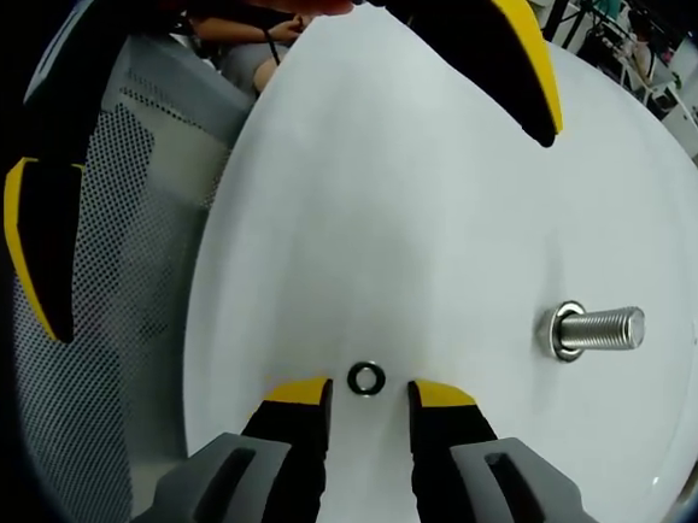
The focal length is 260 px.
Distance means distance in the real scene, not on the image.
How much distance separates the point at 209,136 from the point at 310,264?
0.502ft

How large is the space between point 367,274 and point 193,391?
0.134 metres

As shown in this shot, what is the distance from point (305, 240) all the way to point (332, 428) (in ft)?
0.344

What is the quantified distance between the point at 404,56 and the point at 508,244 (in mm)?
200

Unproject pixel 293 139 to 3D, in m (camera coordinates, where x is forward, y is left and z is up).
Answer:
(0.164, 0.040, 0.087)

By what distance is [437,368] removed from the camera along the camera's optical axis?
0.387ft

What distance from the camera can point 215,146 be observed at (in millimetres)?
185

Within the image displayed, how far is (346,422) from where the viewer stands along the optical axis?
11.5 cm

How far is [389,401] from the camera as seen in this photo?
116 millimetres

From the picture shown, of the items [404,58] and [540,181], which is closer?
[540,181]

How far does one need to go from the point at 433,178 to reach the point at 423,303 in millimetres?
75

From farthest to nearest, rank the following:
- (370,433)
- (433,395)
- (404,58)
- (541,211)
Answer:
1. (404,58)
2. (541,211)
3. (370,433)
4. (433,395)

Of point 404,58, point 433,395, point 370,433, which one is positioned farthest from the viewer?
point 404,58

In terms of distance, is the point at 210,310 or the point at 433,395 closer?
the point at 433,395

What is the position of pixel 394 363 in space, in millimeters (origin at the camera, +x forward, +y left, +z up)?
(121, -23, -51)

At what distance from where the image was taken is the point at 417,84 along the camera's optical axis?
0.170 m

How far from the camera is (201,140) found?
6.91 inches

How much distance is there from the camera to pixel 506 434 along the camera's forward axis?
0.333 ft

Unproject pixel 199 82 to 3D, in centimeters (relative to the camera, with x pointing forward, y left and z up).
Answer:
(13.9, 11.9, 14.1)

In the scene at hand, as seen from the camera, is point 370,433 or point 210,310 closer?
point 370,433

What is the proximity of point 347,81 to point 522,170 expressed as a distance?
0.507ft

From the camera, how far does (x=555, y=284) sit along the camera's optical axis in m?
0.120

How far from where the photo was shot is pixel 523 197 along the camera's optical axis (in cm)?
13.6
